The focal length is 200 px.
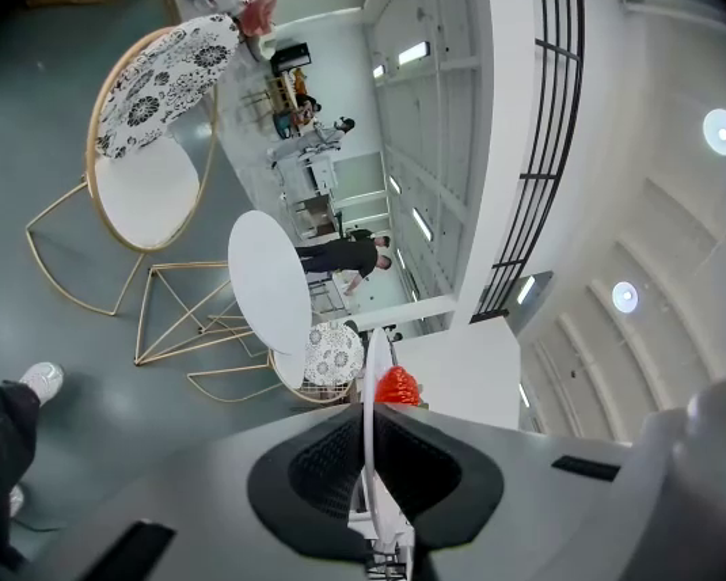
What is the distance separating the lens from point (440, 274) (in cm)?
439.3

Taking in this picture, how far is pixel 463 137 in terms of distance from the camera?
2.19m

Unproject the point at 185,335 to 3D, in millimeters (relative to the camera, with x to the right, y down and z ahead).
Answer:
(-852, 204, 785)

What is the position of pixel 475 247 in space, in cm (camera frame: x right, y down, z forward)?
(145.3, -57.0, 243.8)

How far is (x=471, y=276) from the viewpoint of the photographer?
2.85 m

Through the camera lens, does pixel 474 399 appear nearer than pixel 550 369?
Yes

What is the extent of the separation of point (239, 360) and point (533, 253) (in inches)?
169.67

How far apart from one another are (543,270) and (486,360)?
2.18 meters

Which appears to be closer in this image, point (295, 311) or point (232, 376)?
point (295, 311)

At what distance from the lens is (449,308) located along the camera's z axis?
3415 mm

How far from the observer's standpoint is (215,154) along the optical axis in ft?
4.03

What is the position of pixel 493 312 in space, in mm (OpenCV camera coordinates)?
(2844, 459, 3997)

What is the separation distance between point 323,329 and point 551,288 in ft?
16.61

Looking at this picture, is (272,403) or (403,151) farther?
(403,151)

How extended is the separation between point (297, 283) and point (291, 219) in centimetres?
326.3

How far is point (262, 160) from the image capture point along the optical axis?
9.032 feet

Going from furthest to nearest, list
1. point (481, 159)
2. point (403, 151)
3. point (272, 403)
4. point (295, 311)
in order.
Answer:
point (403, 151)
point (481, 159)
point (272, 403)
point (295, 311)

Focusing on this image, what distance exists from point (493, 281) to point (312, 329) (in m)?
3.39

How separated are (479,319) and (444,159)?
125.84 inches

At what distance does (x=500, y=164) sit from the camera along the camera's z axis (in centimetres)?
162.7

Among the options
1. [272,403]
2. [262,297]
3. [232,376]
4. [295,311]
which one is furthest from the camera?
[272,403]

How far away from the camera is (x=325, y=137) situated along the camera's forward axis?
297.4 cm

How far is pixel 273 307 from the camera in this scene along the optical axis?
0.59 metres
